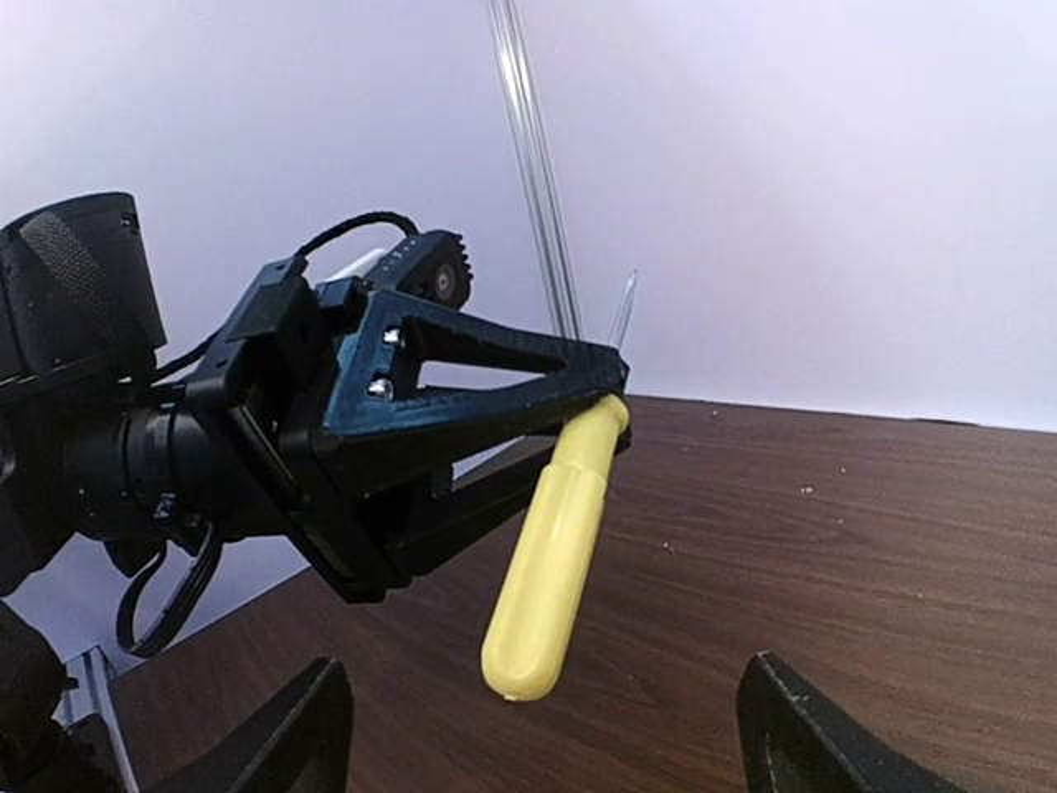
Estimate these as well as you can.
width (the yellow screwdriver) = 16mm.
